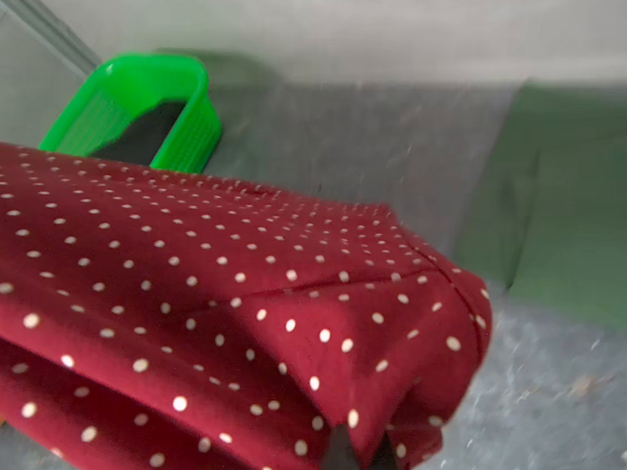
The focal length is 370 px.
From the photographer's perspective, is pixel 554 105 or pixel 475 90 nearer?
pixel 554 105

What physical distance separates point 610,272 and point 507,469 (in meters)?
0.201

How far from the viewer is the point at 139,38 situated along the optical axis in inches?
27.63

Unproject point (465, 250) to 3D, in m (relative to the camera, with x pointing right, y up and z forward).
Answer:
(0.171, -0.016, 0.398)

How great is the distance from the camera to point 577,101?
0.408 metres

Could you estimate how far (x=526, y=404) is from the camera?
0.325 metres

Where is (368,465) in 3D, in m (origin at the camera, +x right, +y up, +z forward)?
(0.012, -0.045, 0.078)

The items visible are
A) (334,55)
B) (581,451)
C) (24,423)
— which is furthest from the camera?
(334,55)

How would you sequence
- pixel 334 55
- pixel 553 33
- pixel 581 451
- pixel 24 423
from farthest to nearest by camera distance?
pixel 334 55 > pixel 553 33 > pixel 581 451 > pixel 24 423

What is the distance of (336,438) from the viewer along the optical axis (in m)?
0.088

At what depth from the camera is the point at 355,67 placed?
572 mm

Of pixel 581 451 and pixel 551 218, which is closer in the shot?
pixel 581 451

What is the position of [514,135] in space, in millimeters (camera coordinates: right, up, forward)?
(246, 114, 424)

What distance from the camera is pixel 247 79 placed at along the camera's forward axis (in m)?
0.659

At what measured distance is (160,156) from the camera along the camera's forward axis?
1.685 ft

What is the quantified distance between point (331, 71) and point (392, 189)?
23.9 cm

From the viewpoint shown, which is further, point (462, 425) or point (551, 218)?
point (551, 218)

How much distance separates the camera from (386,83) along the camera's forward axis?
1.760ft

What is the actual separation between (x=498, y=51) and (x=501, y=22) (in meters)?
0.041

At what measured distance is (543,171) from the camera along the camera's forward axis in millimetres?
394

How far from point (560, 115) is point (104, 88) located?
70.9 centimetres

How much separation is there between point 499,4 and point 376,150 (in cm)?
21.6

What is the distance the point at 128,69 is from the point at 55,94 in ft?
0.810
